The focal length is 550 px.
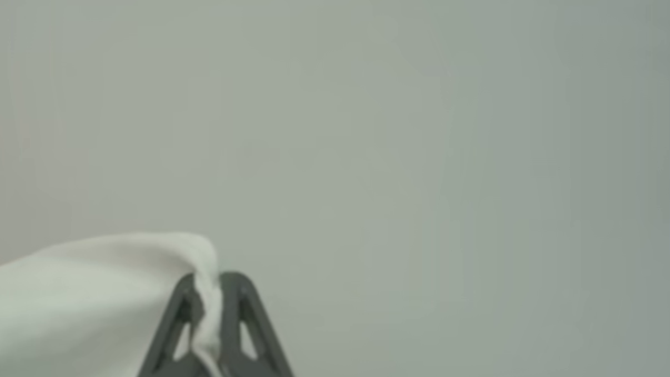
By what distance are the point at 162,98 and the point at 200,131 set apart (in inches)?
1.15

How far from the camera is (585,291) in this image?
1.209 feet

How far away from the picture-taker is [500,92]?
0.341 meters

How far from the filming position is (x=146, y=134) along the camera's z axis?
311 mm

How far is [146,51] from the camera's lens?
30.7 centimetres

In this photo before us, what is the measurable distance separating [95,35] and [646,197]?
0.333m

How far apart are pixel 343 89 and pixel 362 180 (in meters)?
0.054

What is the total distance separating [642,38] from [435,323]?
0.195 meters

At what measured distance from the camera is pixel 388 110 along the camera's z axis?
33.4 centimetres

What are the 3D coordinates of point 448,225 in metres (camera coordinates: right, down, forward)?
(0.066, 0.023, 0.351)

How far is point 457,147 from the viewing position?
1.125 ft

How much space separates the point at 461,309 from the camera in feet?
1.186

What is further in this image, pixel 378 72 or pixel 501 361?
pixel 501 361

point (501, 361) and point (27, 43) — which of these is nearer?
point (27, 43)

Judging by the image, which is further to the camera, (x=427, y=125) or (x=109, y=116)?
(x=427, y=125)

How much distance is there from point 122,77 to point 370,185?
159mm

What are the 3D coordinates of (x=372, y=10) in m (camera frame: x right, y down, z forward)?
(0.019, -0.098, 0.326)

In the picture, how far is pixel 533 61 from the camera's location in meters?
0.342

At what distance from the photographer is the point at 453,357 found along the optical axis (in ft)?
1.197

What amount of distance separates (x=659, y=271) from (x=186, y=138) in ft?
0.969

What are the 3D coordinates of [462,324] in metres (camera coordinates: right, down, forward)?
(0.080, 0.087, 0.363)
